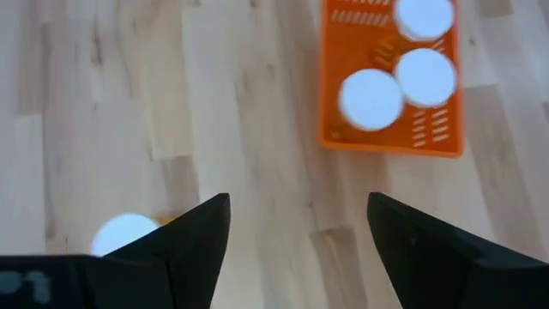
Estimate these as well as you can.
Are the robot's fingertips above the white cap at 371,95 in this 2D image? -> no
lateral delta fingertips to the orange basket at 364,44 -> 0.079 m right
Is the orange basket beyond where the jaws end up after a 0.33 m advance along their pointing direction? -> no
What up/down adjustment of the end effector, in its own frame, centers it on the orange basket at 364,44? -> 0.067 m up
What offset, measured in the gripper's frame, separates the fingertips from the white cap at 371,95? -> 0.057 m right, 0.029 m up and 0.105 m forward
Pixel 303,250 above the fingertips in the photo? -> no
